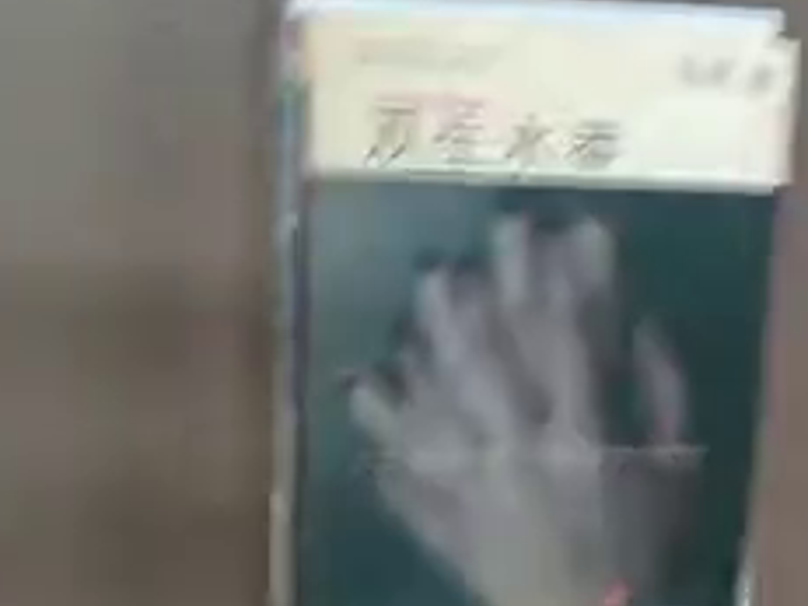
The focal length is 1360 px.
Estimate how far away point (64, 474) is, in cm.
47.4
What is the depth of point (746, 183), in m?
0.475
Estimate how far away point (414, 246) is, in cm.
45.0
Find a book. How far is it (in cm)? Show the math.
Location: (526, 225)
Edges: (279, 340), (765, 354)
Span in the image = sqrt((765 - 279)^2 + (354 - 340)^2) = 486 px
Physical span ≈ 17.2 cm
Depth = focal length * physical span / span in the image = 1360 * 17.2 / 486 = 48.1 cm
